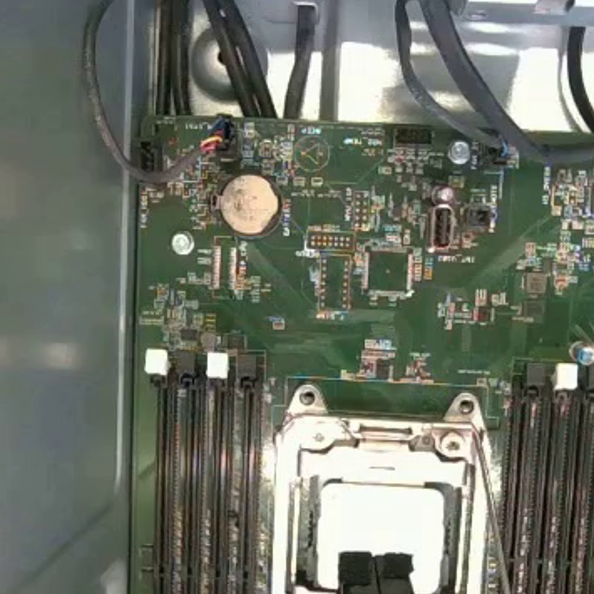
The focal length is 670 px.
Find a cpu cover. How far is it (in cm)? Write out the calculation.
Position in the image: (377, 445)
Edge pixels: (274, 502), (485, 510)
Size in the image = sqrt((485 - 274)^2 + (510 - 502)^2) = 211 px
True size: about 7.5 cm
Distance = focal length * true size / size in the image = 670 * 7.5 / 211 = 23.8 cm
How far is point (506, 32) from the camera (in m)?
0.237
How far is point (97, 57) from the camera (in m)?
0.197
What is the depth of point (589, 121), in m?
0.229
